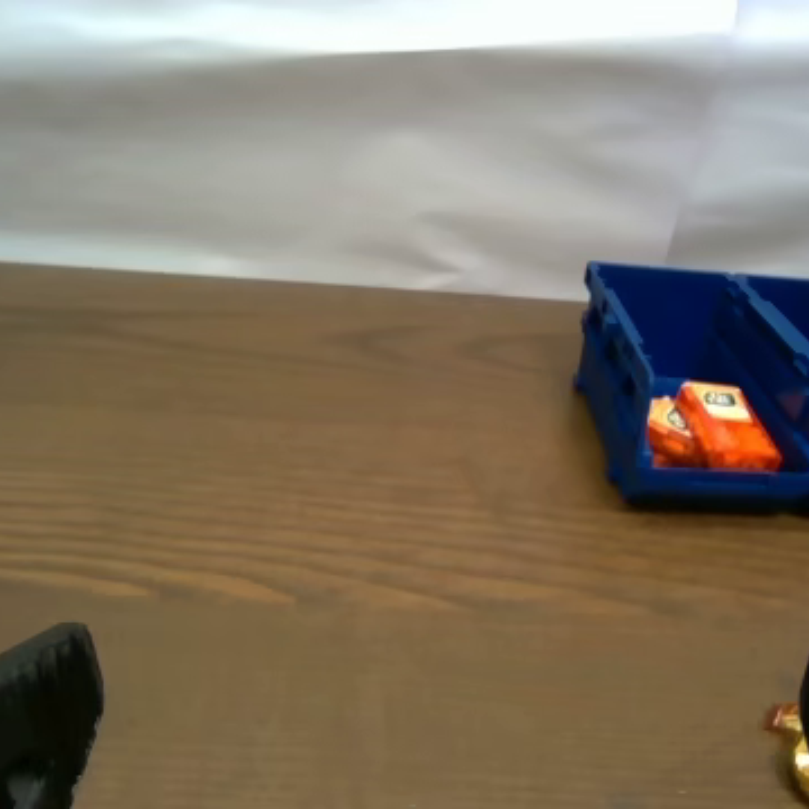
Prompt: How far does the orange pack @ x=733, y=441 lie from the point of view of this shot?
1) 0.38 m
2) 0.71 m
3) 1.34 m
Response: 1)

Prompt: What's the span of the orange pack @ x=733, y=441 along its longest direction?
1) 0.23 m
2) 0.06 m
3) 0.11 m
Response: 2)

